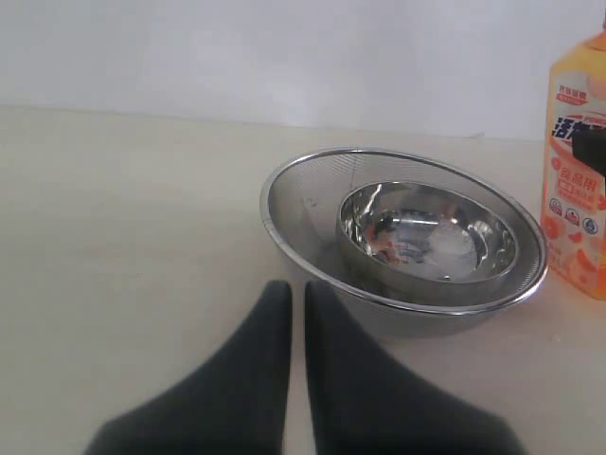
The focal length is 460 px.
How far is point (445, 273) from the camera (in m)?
0.292
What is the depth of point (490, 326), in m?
0.375
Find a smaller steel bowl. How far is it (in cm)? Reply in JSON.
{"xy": [421, 242], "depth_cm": 31.7}
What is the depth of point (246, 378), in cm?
7.0
